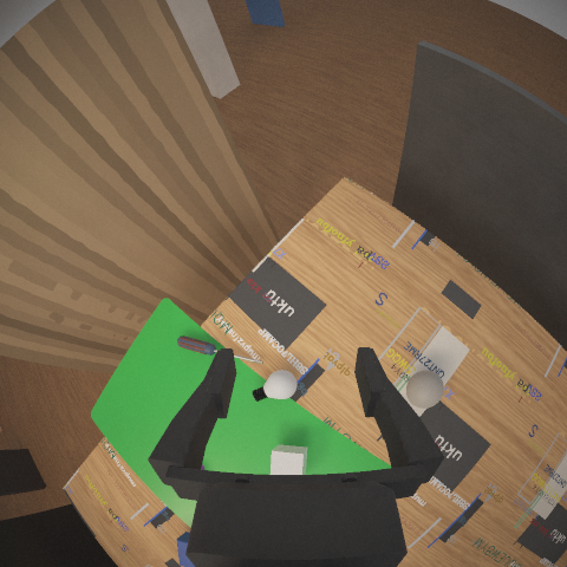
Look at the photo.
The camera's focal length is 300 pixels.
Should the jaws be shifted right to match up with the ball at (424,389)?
yes
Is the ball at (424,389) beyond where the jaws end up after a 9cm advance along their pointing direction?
no
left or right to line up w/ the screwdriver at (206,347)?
Left, no doubt.
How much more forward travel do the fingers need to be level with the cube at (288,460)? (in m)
Around 0.039m forward.
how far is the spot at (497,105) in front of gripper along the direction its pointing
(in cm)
24.0cm from the fingertips.
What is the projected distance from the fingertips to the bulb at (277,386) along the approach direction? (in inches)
3.6in in the pointing direction.
